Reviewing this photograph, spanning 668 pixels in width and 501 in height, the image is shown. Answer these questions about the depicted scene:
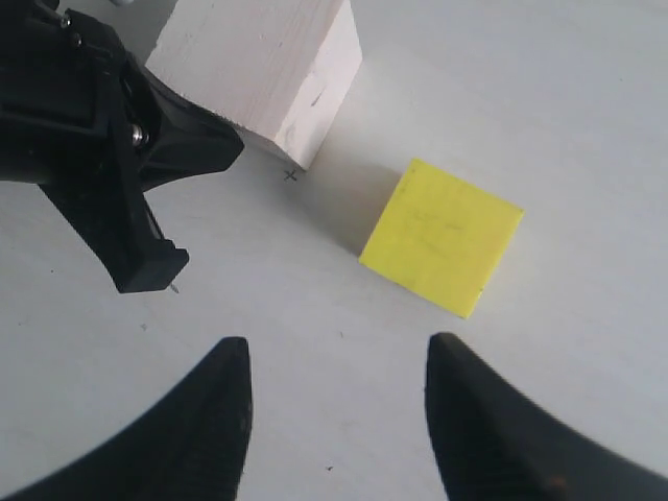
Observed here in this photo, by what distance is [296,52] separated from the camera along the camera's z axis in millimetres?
249

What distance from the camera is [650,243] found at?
291 millimetres

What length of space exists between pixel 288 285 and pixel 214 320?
0.054 metres

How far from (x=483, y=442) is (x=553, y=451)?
0.012 m

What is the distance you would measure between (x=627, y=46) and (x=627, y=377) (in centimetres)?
18.8

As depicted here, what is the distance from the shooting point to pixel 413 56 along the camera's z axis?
32.1cm

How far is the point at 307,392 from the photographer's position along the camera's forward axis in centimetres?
31.8

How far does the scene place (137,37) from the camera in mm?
356

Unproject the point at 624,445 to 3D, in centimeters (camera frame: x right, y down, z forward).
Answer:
(16.1, 11.8, 28.5)

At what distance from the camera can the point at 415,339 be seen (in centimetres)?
30.9

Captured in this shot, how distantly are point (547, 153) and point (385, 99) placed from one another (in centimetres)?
10.2

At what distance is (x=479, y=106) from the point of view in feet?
1.024

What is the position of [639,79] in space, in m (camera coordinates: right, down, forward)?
(0.177, -0.087, 0.298)

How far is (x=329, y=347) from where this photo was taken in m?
0.318

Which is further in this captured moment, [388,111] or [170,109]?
[388,111]

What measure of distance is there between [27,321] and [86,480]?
34.3cm

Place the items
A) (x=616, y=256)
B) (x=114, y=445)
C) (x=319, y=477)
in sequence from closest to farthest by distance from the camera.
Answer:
(x=114, y=445)
(x=616, y=256)
(x=319, y=477)

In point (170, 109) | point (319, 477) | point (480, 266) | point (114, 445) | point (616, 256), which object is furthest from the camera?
point (319, 477)

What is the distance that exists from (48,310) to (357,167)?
0.231 meters

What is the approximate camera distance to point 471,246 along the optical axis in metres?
0.249

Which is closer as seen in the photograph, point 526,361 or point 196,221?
point 526,361

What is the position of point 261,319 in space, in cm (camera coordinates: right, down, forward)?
(-4.4, 5.7, 32.7)

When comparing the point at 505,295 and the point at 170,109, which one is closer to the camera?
the point at 170,109
